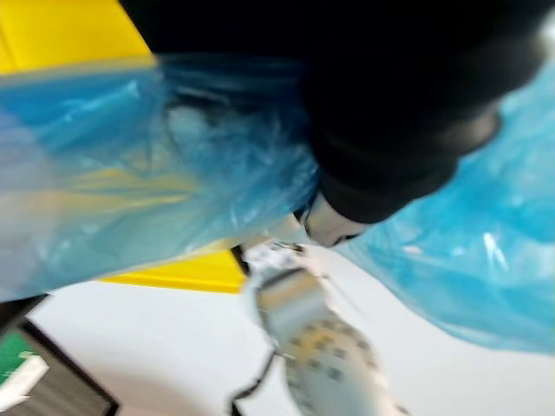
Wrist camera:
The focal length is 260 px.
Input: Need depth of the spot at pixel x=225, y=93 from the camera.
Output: 77 millimeters
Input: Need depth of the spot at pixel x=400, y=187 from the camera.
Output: 77 millimeters
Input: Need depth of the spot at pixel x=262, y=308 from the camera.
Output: 213 millimeters
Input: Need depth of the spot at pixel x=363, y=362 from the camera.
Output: 181 millimeters
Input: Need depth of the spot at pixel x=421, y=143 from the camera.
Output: 64 millimeters
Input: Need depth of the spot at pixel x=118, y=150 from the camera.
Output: 80 millimeters
